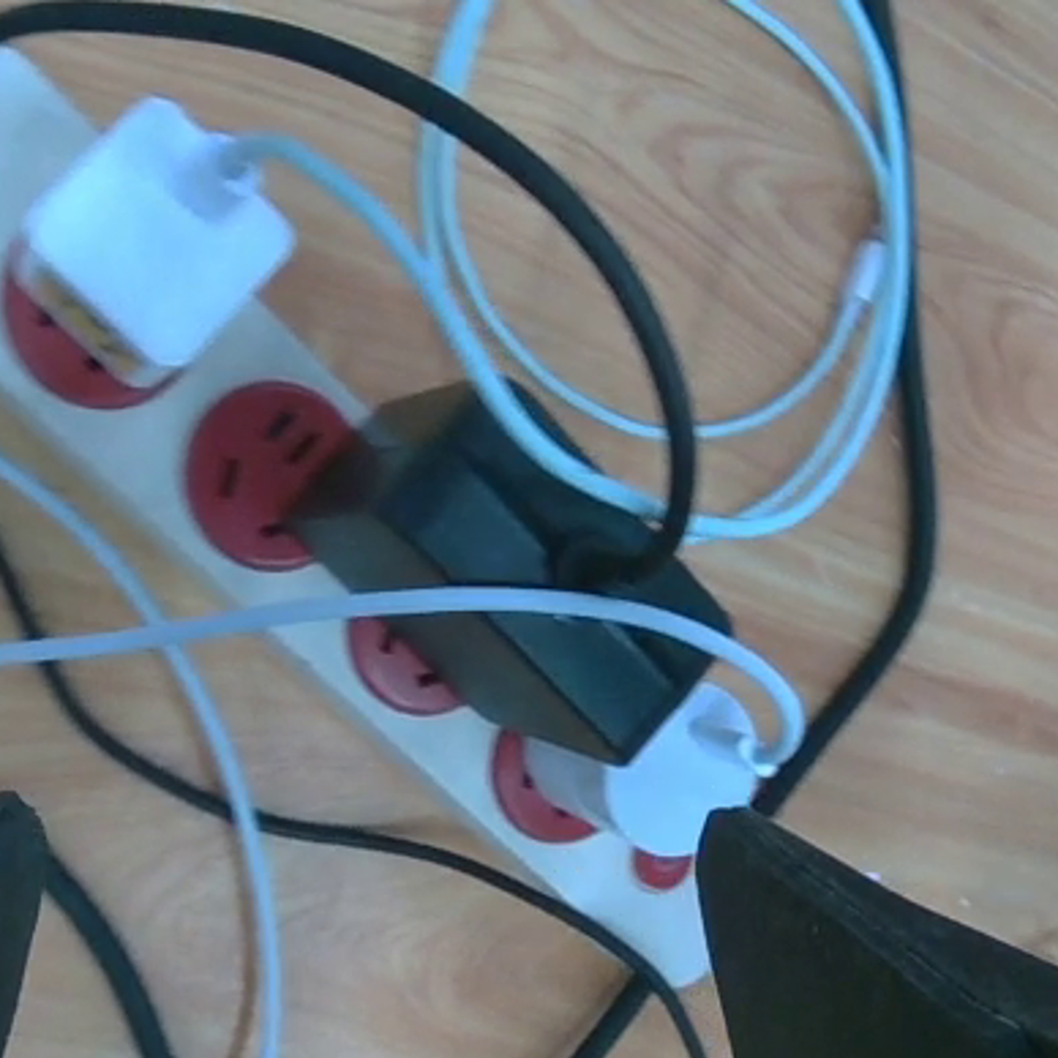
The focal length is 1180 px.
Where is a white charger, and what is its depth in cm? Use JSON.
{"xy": [151, 233], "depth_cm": 18.4}
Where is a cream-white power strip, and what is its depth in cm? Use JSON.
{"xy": [6, 124], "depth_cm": 20.9}
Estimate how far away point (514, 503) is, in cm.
17.7
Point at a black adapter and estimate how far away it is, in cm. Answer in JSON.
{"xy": [432, 511], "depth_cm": 17.5}
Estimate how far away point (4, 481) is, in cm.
24.2
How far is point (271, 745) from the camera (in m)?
0.27
